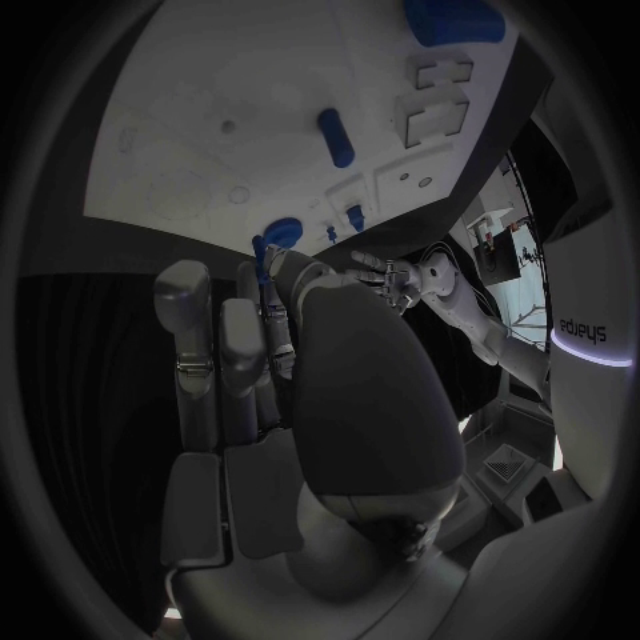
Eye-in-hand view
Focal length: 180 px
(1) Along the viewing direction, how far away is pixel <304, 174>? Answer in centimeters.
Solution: 16.2cm
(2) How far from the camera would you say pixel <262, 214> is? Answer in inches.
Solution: 8.2in
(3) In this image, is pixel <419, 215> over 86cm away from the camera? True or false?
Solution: false
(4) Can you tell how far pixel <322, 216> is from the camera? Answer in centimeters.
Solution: 26.3cm
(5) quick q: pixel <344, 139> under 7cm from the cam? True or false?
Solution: false
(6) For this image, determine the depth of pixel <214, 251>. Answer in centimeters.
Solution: 24.2cm
